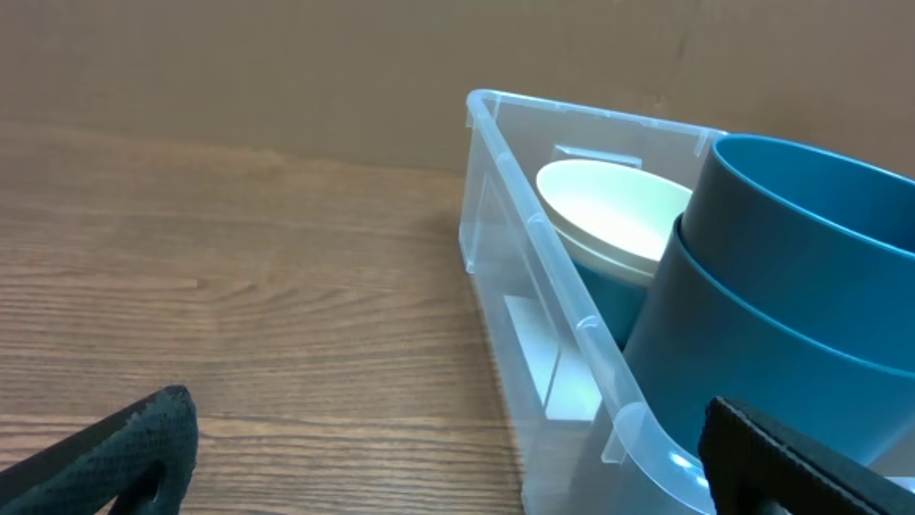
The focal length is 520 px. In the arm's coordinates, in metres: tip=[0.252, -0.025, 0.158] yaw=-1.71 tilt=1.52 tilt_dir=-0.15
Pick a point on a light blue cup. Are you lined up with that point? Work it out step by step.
Light blue cup: at (710, 348)
Spot straight below the gripper: below the picture
Gap right in the picture ≈ 0.088 m
Gap up in the picture ≈ 0.058 m
Picture right, in the arm's axes = (cos(yaw), sin(yaw)) = (cos(-1.71), sin(-1.71)) = (-0.139, -0.990)
Picture up, in the arm's axes = (-sin(yaw), cos(yaw)) = (0.990, -0.139)
Move = gap right * picture right + gap up * picture up = 0.088 * (-0.139, -0.990) + 0.058 * (0.990, -0.139) = (0.045, -0.095) m
Target = tip + move = (0.252, -0.025) + (0.045, -0.095) = (0.297, -0.120) m
Distance to move = sqrt(0.045^2 + (-0.095)^2) = 0.105 m
Lined up (within 0.02 m)? 0.105 >= 0.02, so no
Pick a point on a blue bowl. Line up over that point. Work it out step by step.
Blue bowl: at (823, 236)
Spot straight below the gripper: below the picture
Gap right in the picture ≈ 0.092 m
Gap up in the picture ≈ 0.048 m
Picture right, in the arm's axes = (cos(yaw), sin(yaw)) = (cos(-1.71), sin(-1.71)) = (-0.139, -0.990)
Picture up, in the arm's axes = (-sin(yaw), cos(yaw)) = (0.990, -0.139)
Move = gap right * picture right + gap up * picture up = 0.092 * (-0.139, -0.990) + 0.048 * (0.990, -0.139) = (0.035, -0.098) m
Target = tip + move = (0.252, -0.025) + (0.035, -0.098) = (0.287, -0.123) m
Distance to move = sqrt(0.035^2 + (-0.098)^2) = 0.104 m
Lined up to begin with (within 0.02 m)? 0.104 >= 0.02, so no
